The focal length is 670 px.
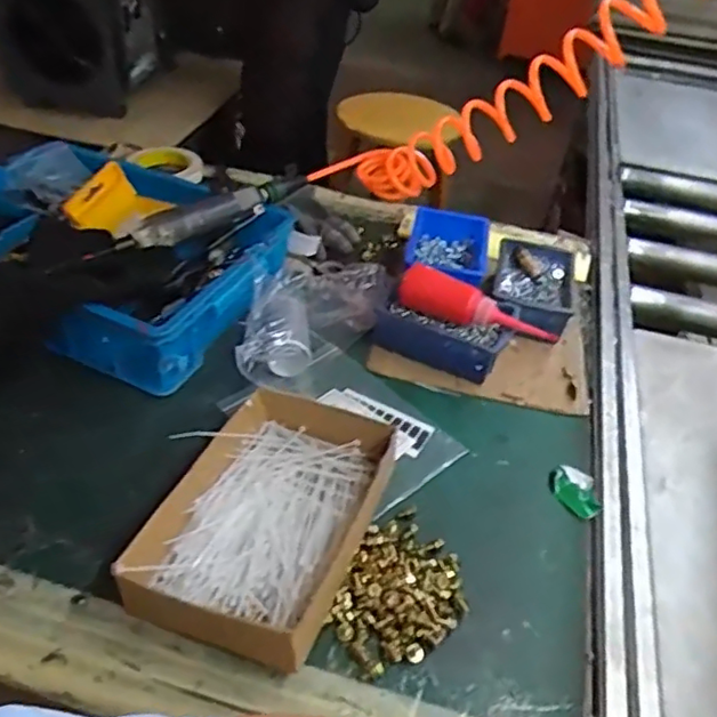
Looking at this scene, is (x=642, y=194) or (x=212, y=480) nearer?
(x=212, y=480)

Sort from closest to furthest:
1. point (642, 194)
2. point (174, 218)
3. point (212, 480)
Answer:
point (212, 480), point (174, 218), point (642, 194)

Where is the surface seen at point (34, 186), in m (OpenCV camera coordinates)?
(-0.422, -0.224, 0.869)

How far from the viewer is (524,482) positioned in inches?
24.26

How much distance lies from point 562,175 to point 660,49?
0.488 meters

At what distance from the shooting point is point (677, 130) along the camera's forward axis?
1.402 metres

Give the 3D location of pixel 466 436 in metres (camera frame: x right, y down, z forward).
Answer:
(0.107, 0.077, 0.659)

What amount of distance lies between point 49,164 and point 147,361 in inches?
14.26

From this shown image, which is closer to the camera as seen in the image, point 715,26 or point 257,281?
point 257,281

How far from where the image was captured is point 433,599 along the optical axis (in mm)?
501

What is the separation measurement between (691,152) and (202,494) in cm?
128.7

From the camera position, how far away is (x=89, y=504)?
0.562m

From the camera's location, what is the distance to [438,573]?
52.3cm

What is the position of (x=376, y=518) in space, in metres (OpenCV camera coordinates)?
(0.015, 0.135, 0.561)

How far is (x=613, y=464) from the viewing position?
66.3cm

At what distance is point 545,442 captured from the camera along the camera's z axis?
64.8 cm

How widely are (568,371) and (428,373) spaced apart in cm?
15.6

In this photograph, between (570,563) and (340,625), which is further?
(570,563)

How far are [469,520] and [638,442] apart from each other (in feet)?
0.779

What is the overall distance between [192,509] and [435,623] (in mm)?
205

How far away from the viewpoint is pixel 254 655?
1.483 ft

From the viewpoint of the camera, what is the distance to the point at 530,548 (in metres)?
0.563

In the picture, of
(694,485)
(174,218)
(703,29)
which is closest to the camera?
(694,485)
